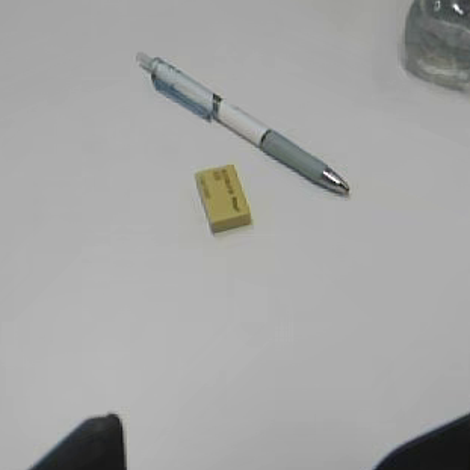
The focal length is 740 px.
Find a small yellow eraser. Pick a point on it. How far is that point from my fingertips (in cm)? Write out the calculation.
Where the fingertips would meet: at (289, 466), depth ≈ 12.0 cm
Small yellow eraser: at (219, 188), depth ≈ 38.2 cm
Forward = object depth - fingertip depth = 38.2 - 12.0 = 26.2 cm
Right of the fingertips ≈ -3.1 cm
Down from the fingertips ≈ -7.4 cm
Total distance = √(forward² + right² + down²) = √(26.2² + (-3.1)² + (-7.4)²) = 27.4 cm
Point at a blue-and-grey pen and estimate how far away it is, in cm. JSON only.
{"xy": [173, 82], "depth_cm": 41.8}
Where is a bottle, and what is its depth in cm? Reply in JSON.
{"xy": [461, 21], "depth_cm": 39.6}
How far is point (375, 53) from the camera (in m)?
0.444
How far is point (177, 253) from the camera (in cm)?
37.6
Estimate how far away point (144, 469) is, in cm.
32.5
